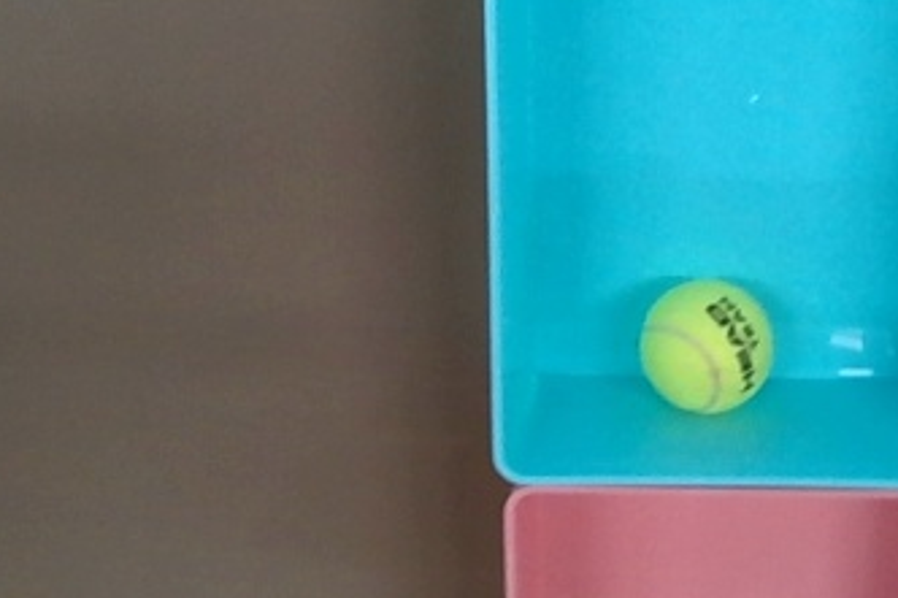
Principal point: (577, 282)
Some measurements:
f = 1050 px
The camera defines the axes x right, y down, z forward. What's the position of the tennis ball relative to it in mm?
(64, 30, 505)
